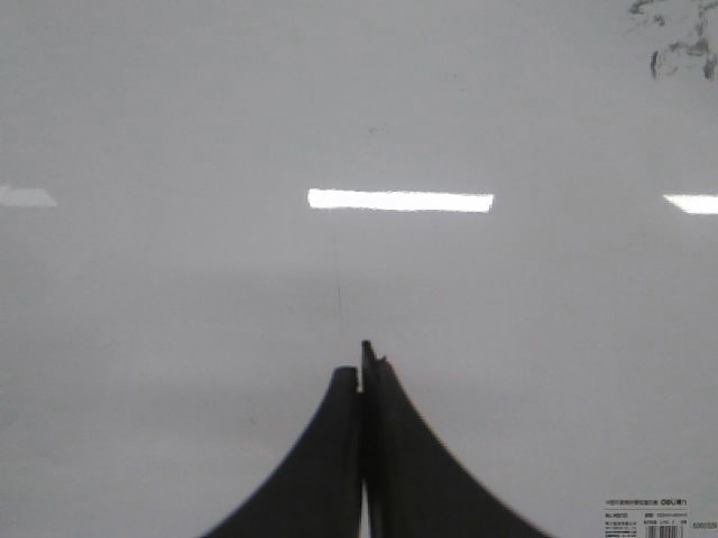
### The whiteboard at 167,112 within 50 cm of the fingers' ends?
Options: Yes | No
Yes

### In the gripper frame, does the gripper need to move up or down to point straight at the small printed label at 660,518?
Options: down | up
down

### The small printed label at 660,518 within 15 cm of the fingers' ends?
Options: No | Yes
No

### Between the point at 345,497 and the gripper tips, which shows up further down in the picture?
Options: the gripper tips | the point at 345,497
the point at 345,497

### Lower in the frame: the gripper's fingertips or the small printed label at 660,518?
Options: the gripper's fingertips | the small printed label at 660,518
the small printed label at 660,518

